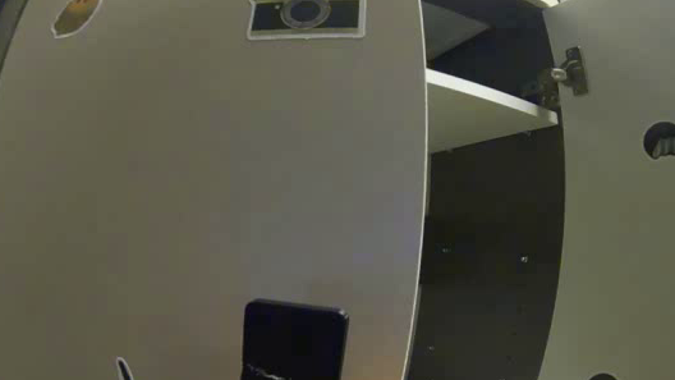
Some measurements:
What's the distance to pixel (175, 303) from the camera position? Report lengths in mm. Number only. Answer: 121
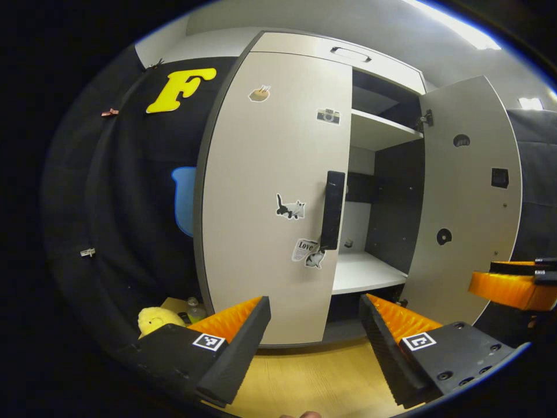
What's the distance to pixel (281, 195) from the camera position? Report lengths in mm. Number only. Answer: 315
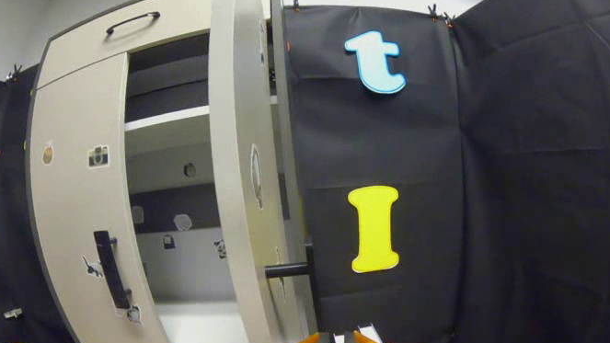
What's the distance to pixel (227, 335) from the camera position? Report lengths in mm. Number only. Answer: 457
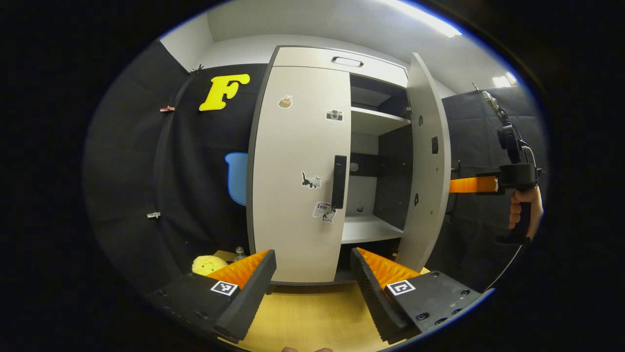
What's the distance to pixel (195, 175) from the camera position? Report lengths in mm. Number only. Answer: 687
